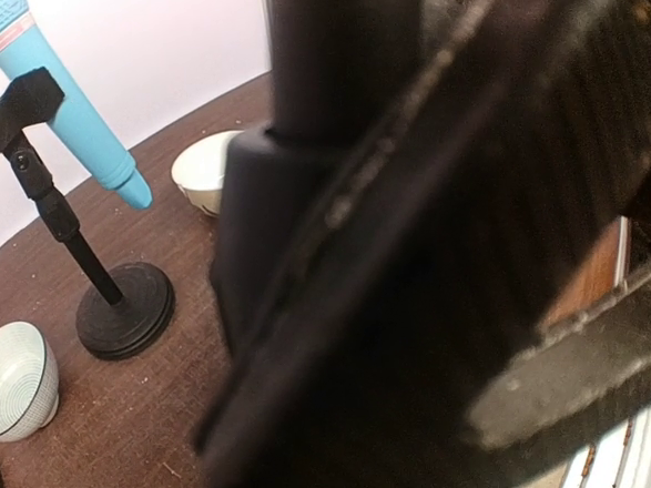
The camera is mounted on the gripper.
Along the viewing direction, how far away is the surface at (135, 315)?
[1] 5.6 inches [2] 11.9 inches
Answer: [2] 11.9 inches
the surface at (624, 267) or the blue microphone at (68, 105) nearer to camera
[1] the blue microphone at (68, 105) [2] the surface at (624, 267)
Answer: [1] the blue microphone at (68, 105)
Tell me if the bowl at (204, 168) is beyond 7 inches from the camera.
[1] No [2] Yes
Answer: [2] Yes
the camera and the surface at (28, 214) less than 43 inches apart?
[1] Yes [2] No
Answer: [1] Yes
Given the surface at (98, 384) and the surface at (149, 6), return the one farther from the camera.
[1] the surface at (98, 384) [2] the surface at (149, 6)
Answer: [2] the surface at (149, 6)
